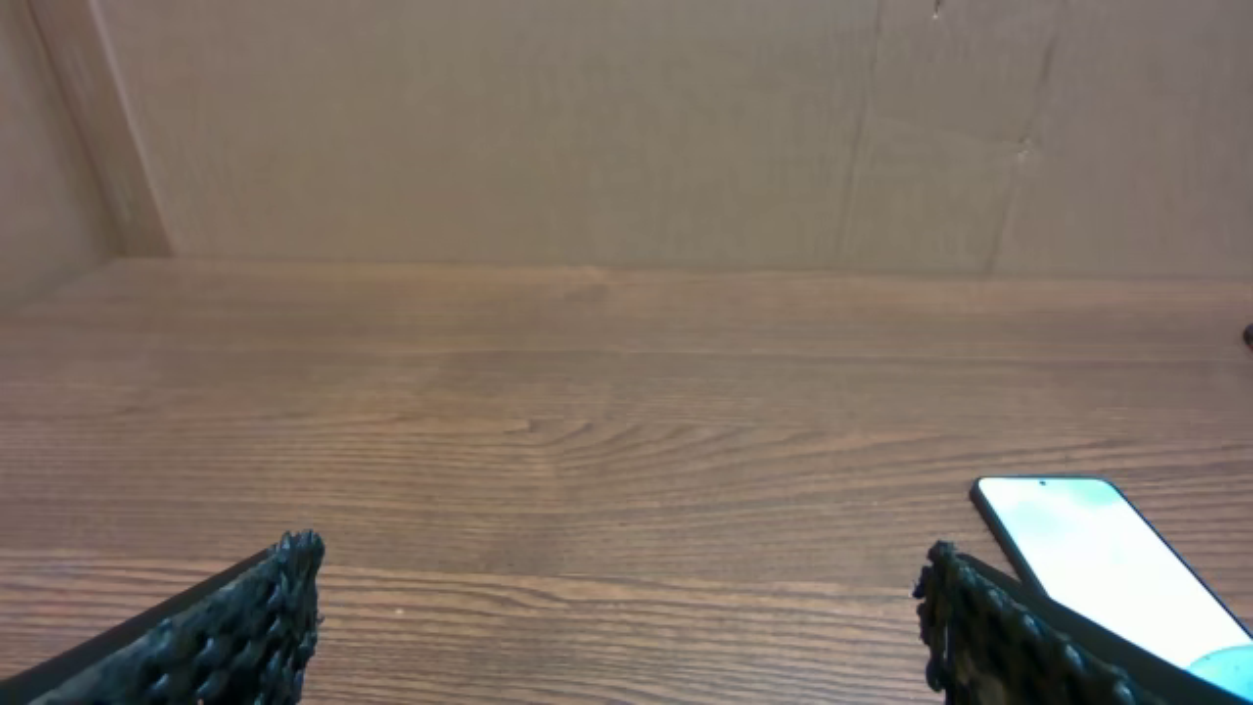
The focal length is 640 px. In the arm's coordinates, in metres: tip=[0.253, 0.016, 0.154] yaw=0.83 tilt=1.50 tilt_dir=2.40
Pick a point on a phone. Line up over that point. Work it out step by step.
Phone: at (1093, 557)
Going straight down, the gripper lands: below the image
Gap right in the image ~ 0.223 m
Gap up in the image ~ 0.144 m
Image right, in the arm's axes = (cos(yaw), sin(yaw)) = (cos(0.83), sin(0.83)) = (0.675, 0.738)
Image up, in the arm's axes = (-sin(yaw), cos(yaw)) = (-0.738, 0.675)
Move = gap right * image right + gap up * image up = 0.223 * (0.675, 0.738) + 0.144 * (-0.738, 0.675) = (0.044, 0.262) m
Goal = tip + move = (0.253, 0.016) + (0.044, 0.262) = (0.297, 0.278) m
Distance to move = sqrt(0.044**2 + 0.262**2) = 0.266 m
Lined up to begin with (within 0.02 m)? 0.266 >= 0.02, so no
